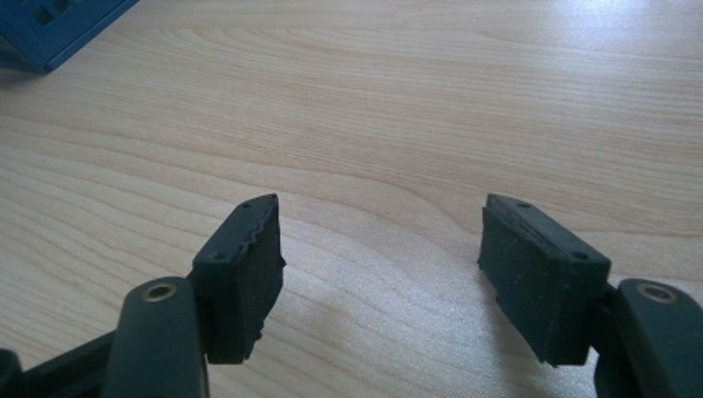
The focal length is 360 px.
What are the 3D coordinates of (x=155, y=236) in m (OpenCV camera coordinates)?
(-0.083, 0.016, 0.152)

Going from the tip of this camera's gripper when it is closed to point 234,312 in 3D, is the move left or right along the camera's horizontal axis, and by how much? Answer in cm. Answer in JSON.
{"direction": "left", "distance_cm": 3.0}

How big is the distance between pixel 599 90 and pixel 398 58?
0.089 m

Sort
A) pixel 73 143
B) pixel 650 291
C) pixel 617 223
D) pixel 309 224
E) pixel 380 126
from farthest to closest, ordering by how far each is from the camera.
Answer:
1. pixel 73 143
2. pixel 380 126
3. pixel 309 224
4. pixel 617 223
5. pixel 650 291

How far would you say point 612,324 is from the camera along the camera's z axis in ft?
0.198

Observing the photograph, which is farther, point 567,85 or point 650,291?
point 567,85

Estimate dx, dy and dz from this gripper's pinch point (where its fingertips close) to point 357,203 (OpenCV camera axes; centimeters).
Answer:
(-0.6, -0.5, 2.5)

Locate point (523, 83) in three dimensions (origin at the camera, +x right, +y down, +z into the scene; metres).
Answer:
(0.073, -0.049, 0.152)

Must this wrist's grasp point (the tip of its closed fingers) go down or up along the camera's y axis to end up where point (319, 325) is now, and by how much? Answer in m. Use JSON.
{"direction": "down", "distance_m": 0.033}

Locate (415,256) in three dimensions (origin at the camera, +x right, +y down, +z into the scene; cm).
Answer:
(2.1, 1.9, 11.9)

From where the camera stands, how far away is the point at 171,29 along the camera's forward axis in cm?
27.1

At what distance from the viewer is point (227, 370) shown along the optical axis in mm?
111

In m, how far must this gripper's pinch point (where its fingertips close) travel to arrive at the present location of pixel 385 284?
0.021

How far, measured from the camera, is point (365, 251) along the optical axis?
0.125 metres

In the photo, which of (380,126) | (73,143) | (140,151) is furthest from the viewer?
(73,143)

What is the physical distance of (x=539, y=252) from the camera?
0.070m

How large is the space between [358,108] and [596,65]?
0.331 feet

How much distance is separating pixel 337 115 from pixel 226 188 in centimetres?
6.0

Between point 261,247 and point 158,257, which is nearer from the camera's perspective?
point 261,247

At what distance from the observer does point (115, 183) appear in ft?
0.589

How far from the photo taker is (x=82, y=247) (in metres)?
0.158

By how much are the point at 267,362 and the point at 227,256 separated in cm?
6.0

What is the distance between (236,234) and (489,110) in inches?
4.65

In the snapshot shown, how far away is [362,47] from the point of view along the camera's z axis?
0.643 ft

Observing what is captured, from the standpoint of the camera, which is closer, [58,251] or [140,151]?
[58,251]

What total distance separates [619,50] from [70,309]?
24.6 cm

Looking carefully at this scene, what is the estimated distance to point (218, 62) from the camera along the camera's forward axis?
22.4 cm
